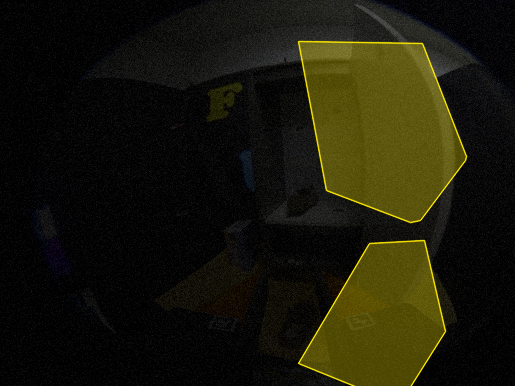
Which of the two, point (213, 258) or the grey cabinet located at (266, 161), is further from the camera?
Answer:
point (213, 258)
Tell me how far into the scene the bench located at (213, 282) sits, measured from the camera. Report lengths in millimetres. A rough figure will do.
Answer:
about 677mm
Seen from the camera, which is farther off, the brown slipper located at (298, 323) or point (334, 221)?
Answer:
point (334, 221)
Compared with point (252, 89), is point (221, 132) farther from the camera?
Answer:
yes
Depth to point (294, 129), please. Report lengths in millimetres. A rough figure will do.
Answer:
about 747mm
